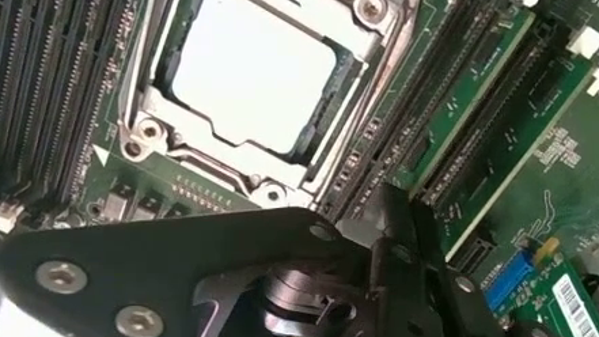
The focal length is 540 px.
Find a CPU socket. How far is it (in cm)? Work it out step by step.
Position in the image: (272, 44)
Endpoints: (140, 32), (381, 93)
Apparent size = √((381 − 140)² + (93 − 32)²) = 249 px
Physical size ≈ 7.8 cm
Distance = focal length × physical size / apparent size = 540 × 7.8 / 249 = 16.9 cm
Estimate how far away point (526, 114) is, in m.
0.158
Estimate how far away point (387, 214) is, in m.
0.150
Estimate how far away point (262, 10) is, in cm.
15.8
